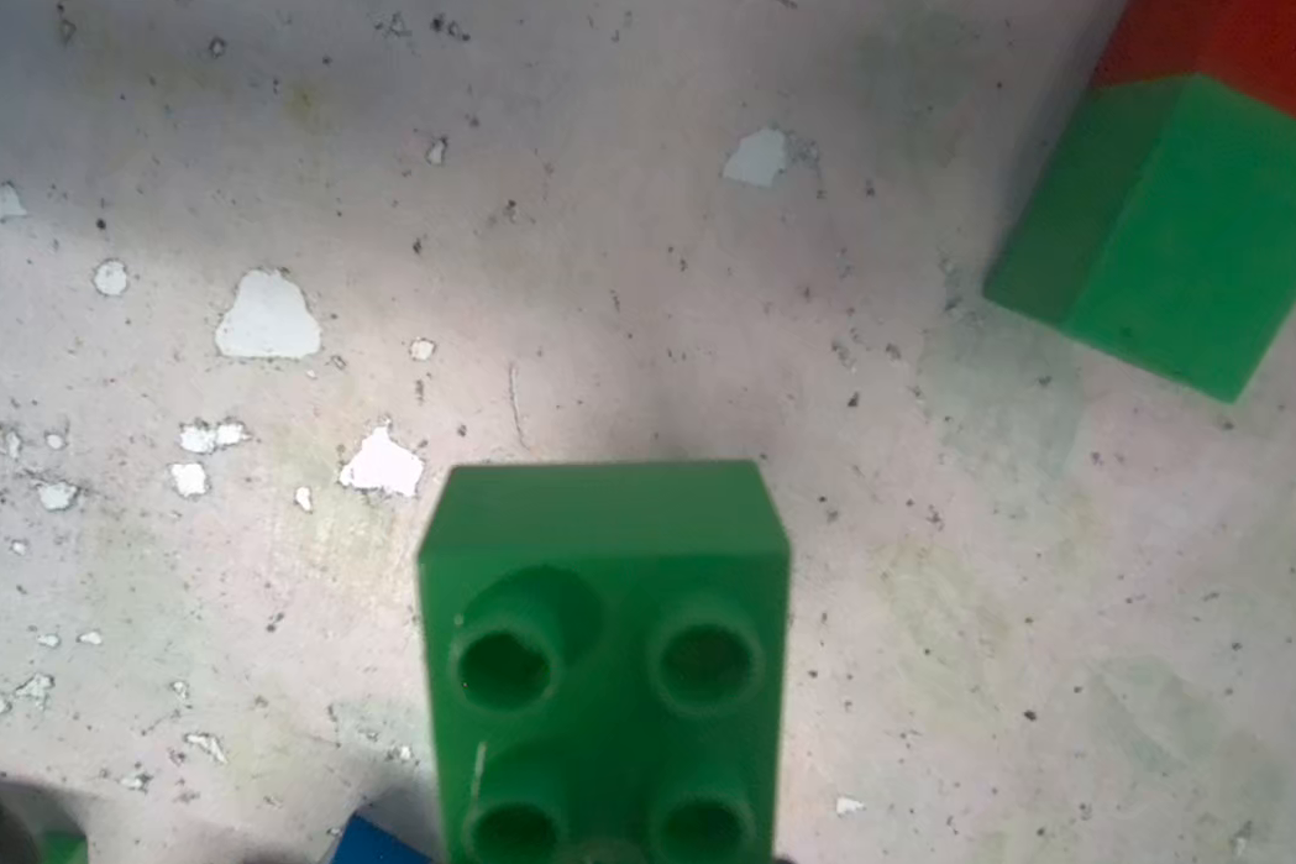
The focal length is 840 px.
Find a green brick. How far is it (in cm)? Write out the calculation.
Location: (599, 577)
Edge pixels: (441, 800), (774, 794)
Size in the image = sqrt((774 - 441)^2 + (800 - 794)^2) = 333 px
Actual size: about 3.1 cm
Depth = focal length * actual size / size in the image = 840 * 3.1 / 333 = 7.8 cm
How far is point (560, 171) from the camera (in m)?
0.16
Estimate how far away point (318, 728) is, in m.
0.19
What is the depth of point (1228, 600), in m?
0.18
